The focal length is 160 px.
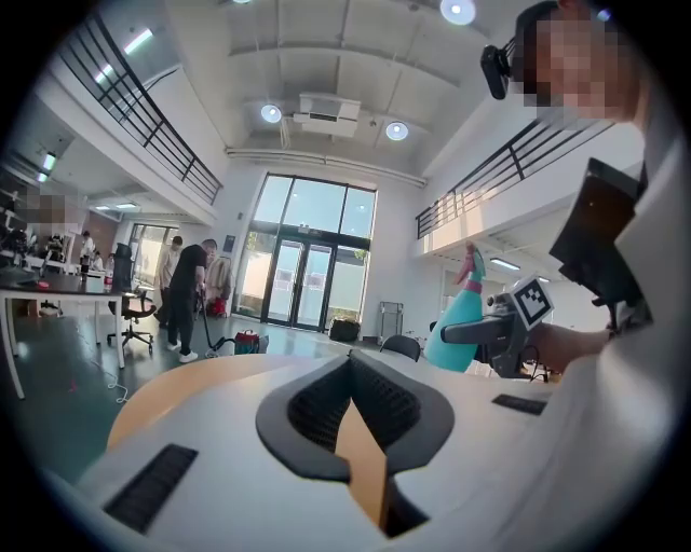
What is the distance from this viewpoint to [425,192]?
4.067m

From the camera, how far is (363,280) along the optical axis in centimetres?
412.2

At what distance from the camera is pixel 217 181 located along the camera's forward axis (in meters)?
3.299

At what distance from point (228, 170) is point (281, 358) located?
545.3 cm

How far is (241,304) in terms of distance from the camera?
3.731 meters

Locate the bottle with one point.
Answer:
(451,354)

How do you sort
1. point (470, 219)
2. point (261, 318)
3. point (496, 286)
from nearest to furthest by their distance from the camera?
point (470, 219) → point (261, 318) → point (496, 286)

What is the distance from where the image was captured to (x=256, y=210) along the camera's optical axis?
3991mm

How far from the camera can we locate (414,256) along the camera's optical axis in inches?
154.82

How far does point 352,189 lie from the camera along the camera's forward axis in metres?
4.359

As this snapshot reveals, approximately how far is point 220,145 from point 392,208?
5016 millimetres

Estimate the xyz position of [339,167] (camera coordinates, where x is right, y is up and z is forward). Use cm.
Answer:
(-22.3, 289.1, 394.8)

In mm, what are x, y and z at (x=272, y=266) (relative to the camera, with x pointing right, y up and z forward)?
(-1888, 191, 3888)

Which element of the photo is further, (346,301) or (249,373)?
(346,301)

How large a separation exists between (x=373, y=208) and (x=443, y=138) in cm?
253.0

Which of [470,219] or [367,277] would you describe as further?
[367,277]

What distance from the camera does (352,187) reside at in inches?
171.95

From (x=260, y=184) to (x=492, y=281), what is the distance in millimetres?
8115
